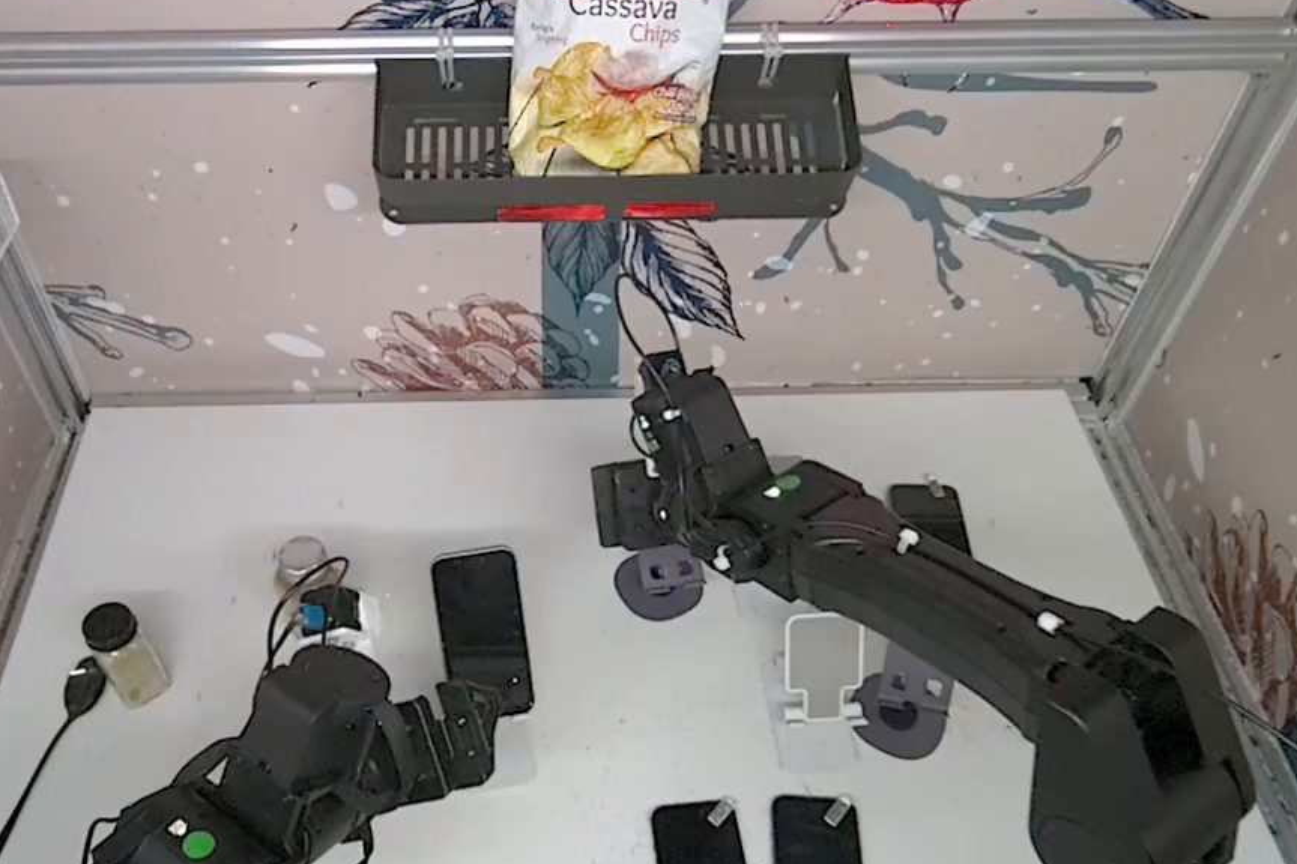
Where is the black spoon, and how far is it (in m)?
(84, 682), 0.994 m
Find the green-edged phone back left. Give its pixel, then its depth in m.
(481, 612), 0.899 m
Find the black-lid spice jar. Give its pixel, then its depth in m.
(134, 670), 0.943 m
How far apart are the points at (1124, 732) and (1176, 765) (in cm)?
5.9
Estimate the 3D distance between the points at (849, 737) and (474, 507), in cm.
43.4
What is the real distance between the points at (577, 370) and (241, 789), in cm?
76.9
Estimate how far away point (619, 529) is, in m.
0.844
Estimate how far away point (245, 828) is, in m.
0.573
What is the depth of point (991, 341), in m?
1.230
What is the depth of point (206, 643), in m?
1.034
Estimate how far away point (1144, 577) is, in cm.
108.2
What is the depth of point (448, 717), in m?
0.694
